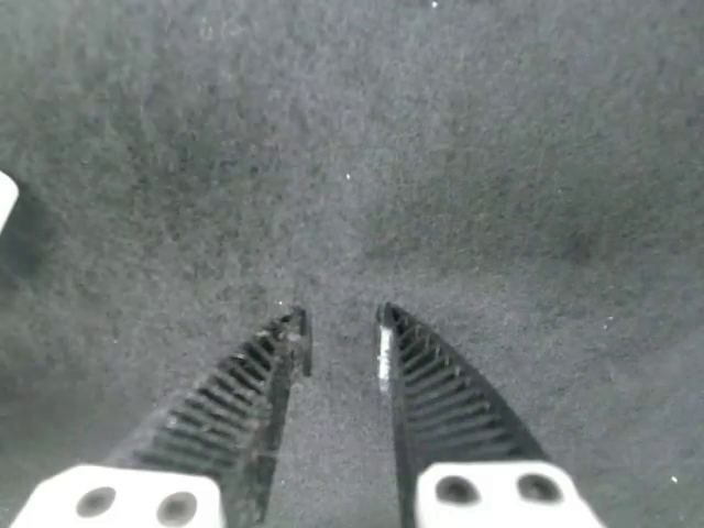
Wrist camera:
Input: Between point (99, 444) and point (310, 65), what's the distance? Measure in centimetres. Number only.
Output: 15.0
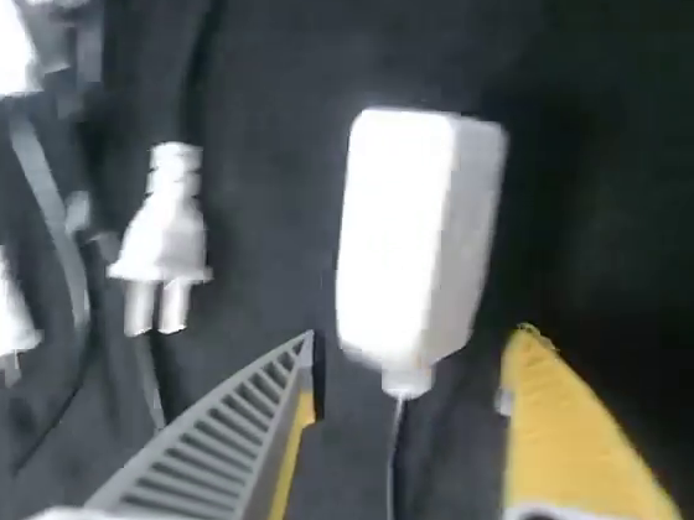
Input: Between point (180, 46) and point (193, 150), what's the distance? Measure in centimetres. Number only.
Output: 3.7
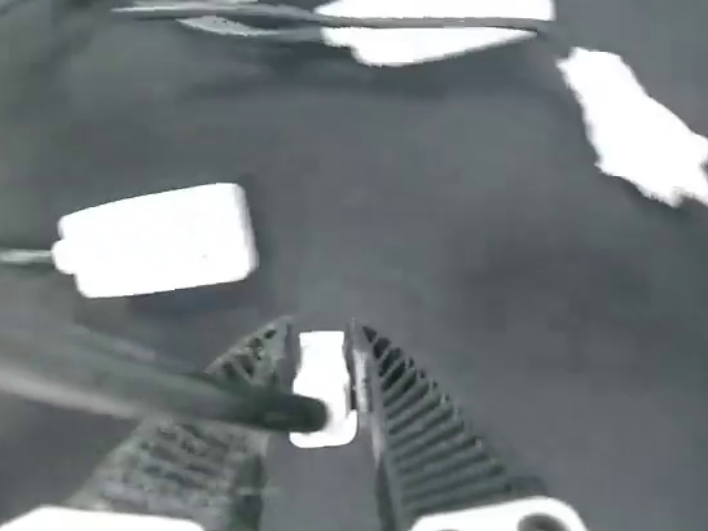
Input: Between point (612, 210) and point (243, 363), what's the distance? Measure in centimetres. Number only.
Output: 13.1
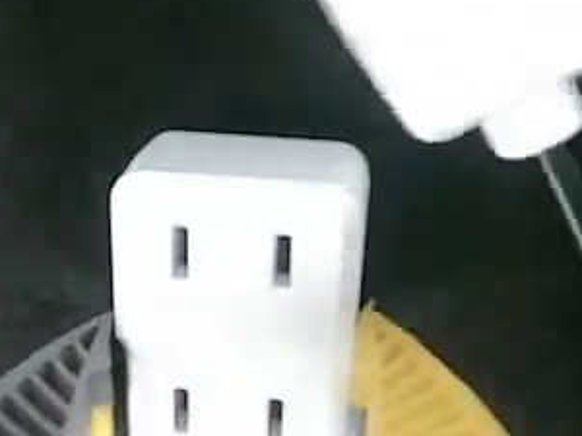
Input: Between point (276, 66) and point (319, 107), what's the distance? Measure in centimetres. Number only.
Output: 1.0
